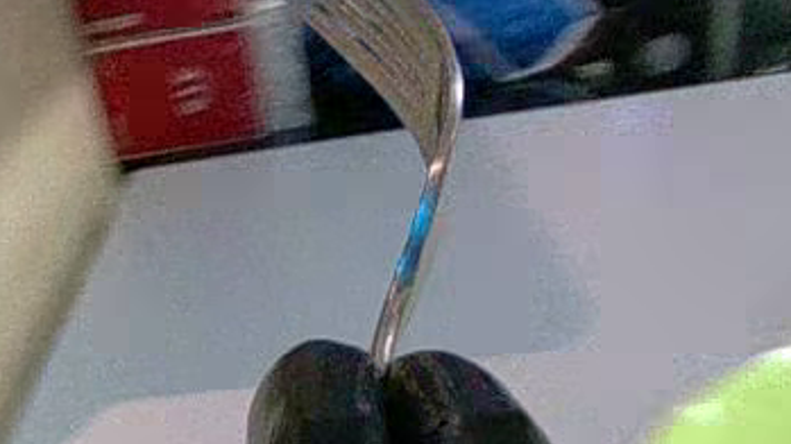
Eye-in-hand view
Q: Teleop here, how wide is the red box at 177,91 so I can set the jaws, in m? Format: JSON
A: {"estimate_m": 0.14}
